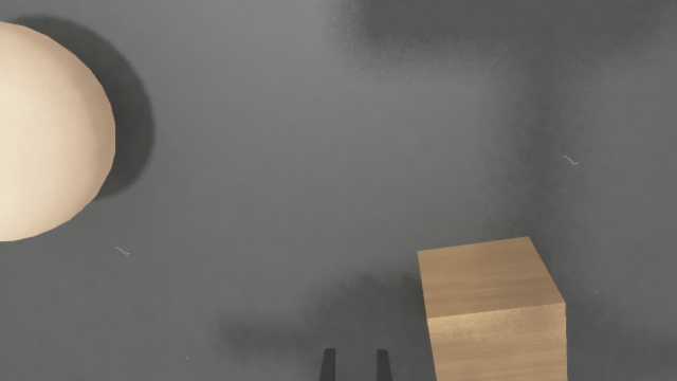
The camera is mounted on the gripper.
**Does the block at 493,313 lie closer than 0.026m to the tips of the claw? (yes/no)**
No

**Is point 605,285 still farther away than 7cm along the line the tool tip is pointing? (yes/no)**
No

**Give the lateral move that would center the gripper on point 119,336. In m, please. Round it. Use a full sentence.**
The horizontal offset in the image from the tool tip to point 119,336 is 0.09m left.

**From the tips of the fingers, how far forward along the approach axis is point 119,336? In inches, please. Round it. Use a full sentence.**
Along the gripper's pointing direction, point 119,336 lies ahead of the fingertips by 2in.

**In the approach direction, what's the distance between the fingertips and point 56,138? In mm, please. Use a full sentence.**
Along the tool axis, point 56,138 sits beyond the tool tip by 11mm.

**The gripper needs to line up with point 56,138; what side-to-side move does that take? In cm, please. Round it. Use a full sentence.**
Compared with the fingertips, point 56,138 sits off to the side by 7cm left.

